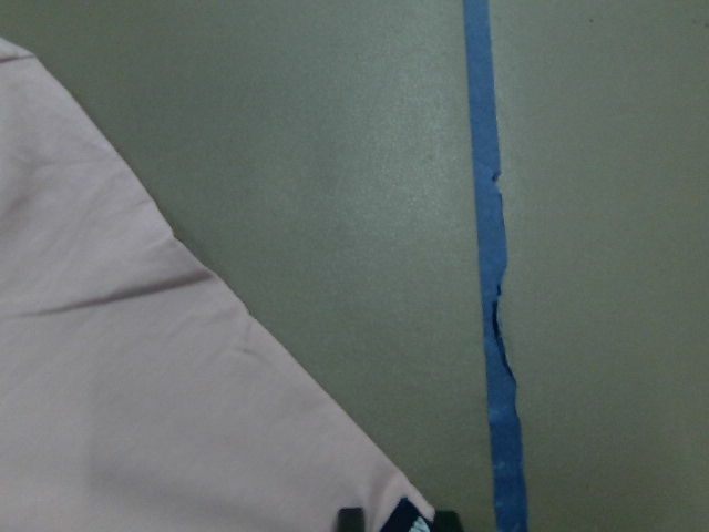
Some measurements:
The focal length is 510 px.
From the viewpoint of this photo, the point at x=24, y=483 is 15.1 cm away.
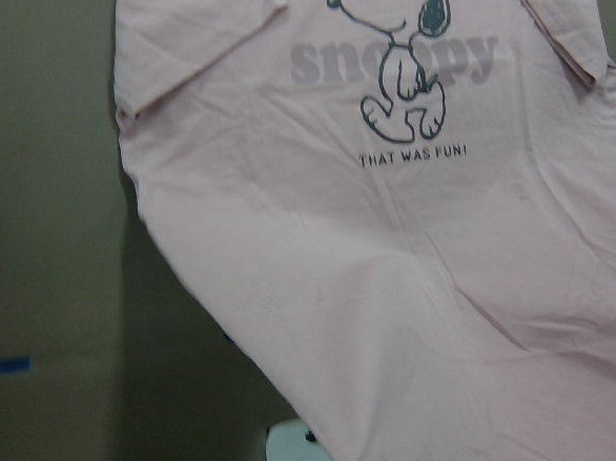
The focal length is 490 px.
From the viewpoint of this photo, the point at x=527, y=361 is 43.7 cm away.
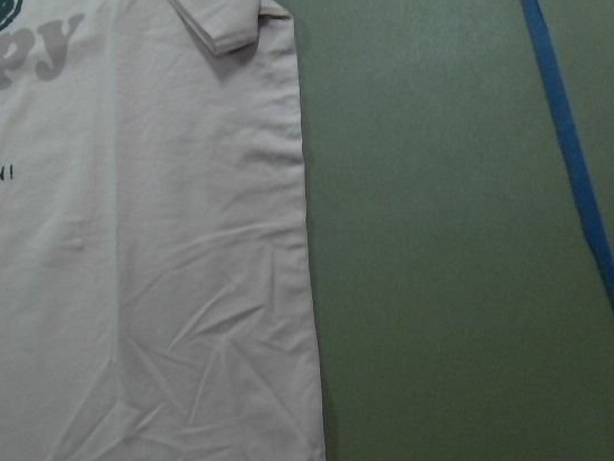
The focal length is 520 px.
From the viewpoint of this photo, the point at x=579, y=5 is 28.7 cm away.
